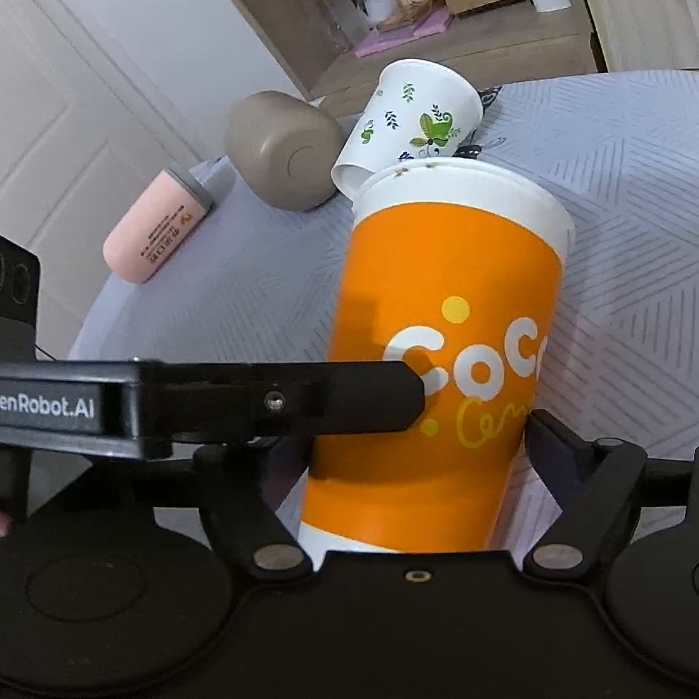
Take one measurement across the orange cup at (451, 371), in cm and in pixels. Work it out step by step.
True span ≈ 5.9 cm
Edges: (330, 351), (535, 385)
Span in pixels = √((535 - 330)² + (385 - 351)²) = 208 px
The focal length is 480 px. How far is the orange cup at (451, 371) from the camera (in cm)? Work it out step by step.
Depth = focal length × true span / span in pixels = 480 × 5.9 / 208 = 13.6 cm
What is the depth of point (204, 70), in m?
1.153
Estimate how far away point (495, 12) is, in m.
0.599
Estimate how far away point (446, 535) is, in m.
0.115
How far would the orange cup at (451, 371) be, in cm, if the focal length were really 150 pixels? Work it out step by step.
Depth = focal length × true span / span in pixels = 150 × 5.9 / 208 = 4.3 cm
